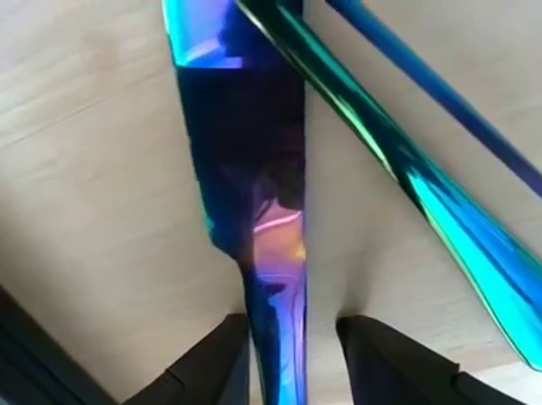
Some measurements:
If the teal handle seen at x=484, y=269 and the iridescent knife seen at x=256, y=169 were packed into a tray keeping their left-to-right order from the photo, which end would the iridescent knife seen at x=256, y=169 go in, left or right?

left

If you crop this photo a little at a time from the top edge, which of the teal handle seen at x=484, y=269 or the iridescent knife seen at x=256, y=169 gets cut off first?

the iridescent knife

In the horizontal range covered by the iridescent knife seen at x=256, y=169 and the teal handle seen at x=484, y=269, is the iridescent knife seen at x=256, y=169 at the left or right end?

left

